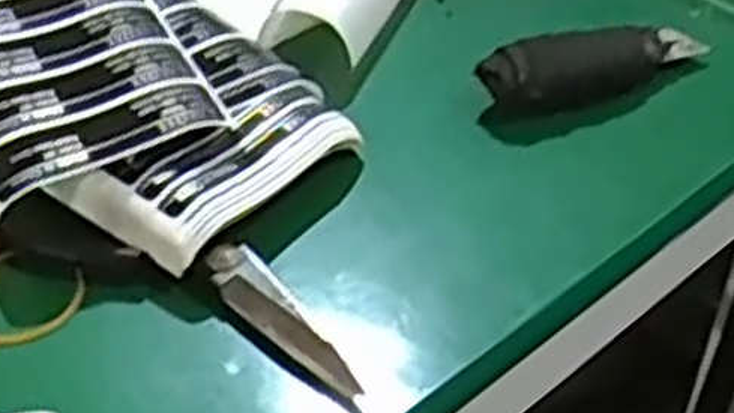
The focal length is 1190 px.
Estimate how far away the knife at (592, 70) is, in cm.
47.4
